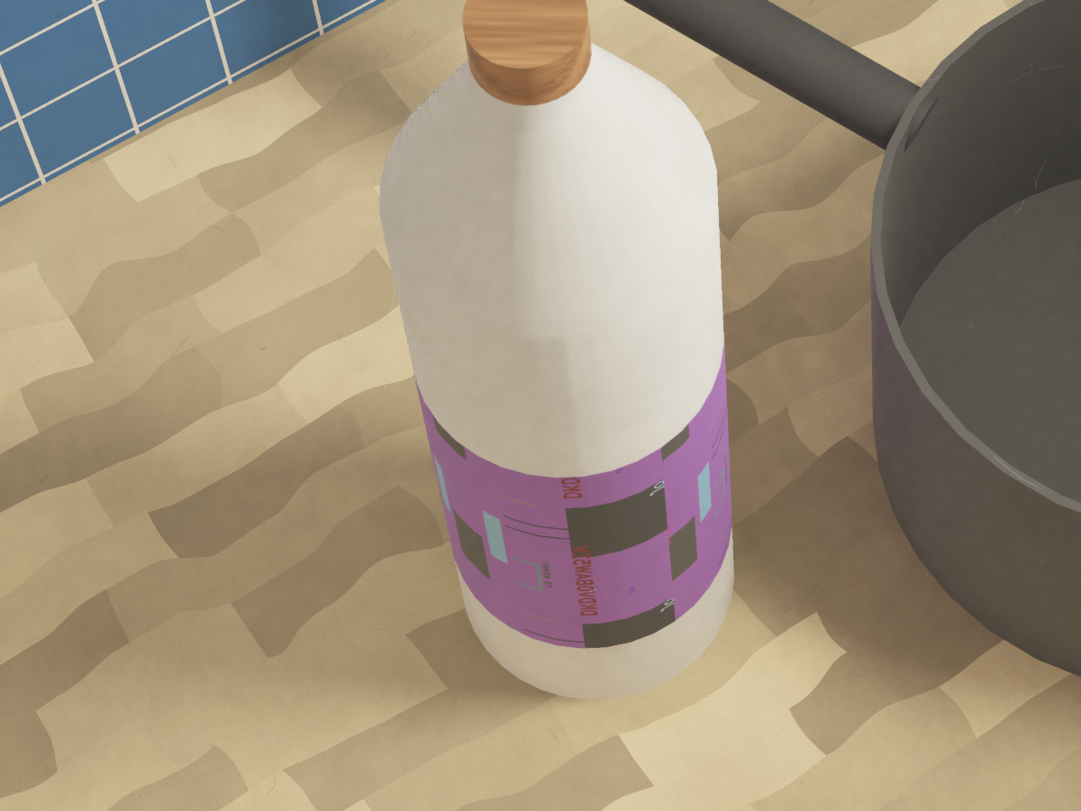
Measure the spot at [1005, 376] to the bottle at [568, 350], straight line.
a: 279 mm b: 187 mm c: 125 mm d: 83 mm
a

Which one is closer up, the spot at [1054, 590] or the bottle at [568, 350]?
a: the bottle at [568, 350] b: the spot at [1054, 590]
a

Estimate the distance that separates the spot at [1075, 434] and the spot at [813, 72].
a: 88 mm b: 156 mm
b

What's the distance from my viewpoint to the spot at [316, 459]?
a: 545 mm b: 1074 mm
b

